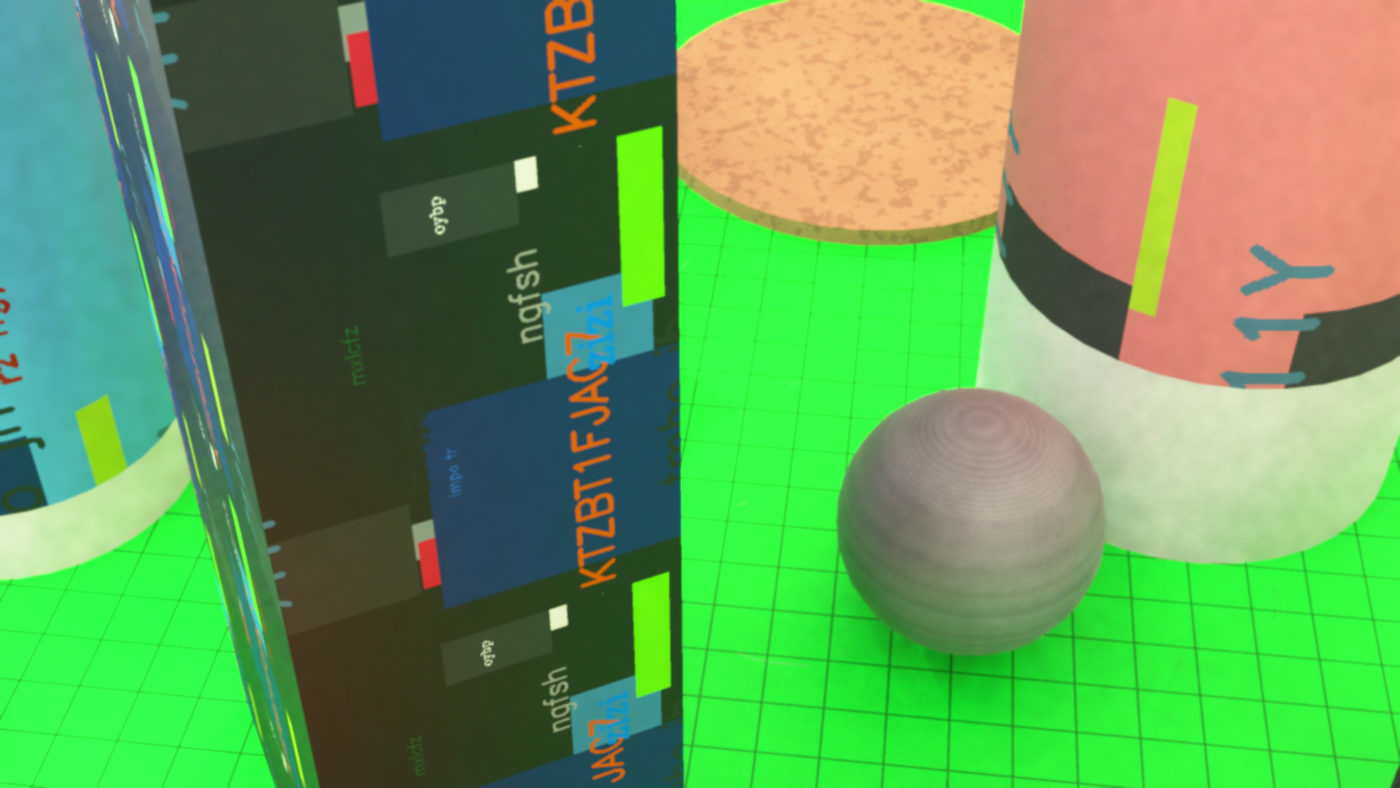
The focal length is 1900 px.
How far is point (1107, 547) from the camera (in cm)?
33.0
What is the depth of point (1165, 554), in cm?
32.7
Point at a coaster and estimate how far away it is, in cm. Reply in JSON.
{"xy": [849, 119], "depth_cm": 42.4}
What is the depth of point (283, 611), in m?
0.173
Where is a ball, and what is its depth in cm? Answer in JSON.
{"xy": [971, 521], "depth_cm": 28.4}
